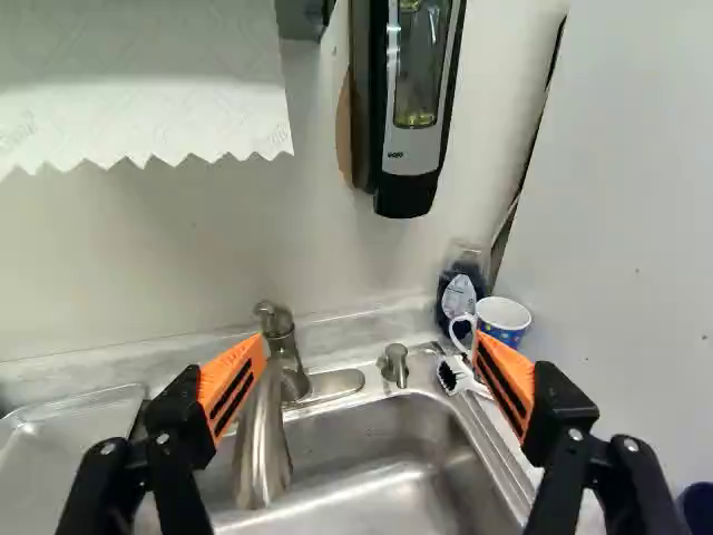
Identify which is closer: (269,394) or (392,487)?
(269,394)

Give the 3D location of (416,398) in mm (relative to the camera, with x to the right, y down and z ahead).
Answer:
(91, 224, 493)

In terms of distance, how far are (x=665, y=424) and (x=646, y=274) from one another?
16.8cm

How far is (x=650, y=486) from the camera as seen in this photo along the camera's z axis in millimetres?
83

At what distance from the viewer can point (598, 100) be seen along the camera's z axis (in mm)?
314

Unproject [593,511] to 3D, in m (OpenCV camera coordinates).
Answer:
(0.295, 0.305, 0.333)

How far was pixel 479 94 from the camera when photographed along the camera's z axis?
40.7 cm

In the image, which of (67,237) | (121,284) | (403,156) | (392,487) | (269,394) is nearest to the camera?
(269,394)

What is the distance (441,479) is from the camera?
51.4 cm

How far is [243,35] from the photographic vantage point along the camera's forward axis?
0.180 m

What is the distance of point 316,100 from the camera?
0.361 metres

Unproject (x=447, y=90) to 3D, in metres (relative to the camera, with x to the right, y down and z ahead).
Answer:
(0.095, -0.220, 0.311)

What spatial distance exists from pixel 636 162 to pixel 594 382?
0.284m

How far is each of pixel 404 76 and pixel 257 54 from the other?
0.171m

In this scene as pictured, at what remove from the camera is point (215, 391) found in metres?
0.125

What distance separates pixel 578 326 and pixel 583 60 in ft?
1.139

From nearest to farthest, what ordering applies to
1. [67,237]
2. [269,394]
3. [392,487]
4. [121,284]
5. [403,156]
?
[269,394] → [403,156] → [67,237] → [121,284] → [392,487]

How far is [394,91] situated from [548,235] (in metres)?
0.307

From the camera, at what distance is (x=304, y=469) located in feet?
1.652

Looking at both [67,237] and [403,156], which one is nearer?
[403,156]

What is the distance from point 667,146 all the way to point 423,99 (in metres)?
0.254

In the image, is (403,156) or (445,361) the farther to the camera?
(445,361)

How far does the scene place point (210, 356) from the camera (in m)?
0.496
